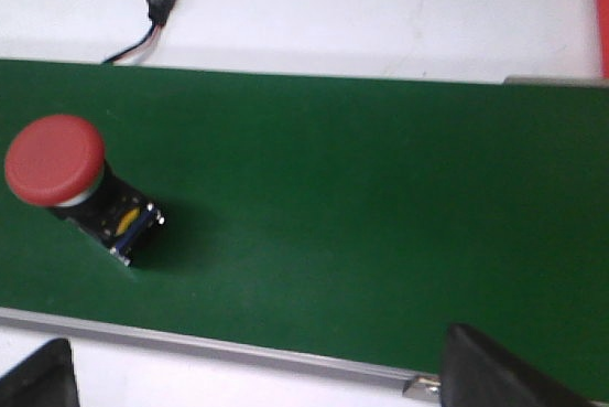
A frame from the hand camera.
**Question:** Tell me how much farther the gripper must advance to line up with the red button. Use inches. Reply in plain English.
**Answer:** I'd say 3.7 in.

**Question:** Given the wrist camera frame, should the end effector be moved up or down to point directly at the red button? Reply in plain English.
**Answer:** Direction: up.

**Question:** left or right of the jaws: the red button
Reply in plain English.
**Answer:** Left, judging by the image.

